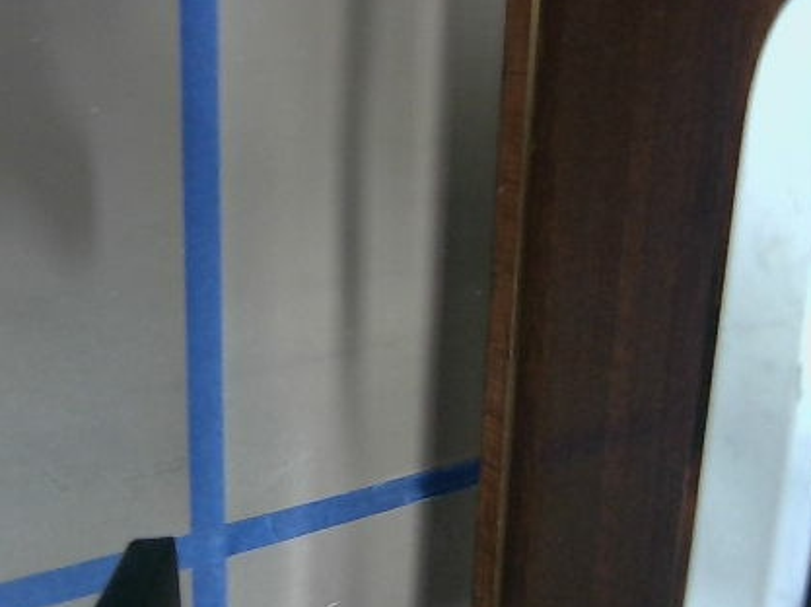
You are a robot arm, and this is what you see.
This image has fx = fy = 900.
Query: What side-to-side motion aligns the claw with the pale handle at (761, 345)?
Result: Maybe 3.8 cm to the right.
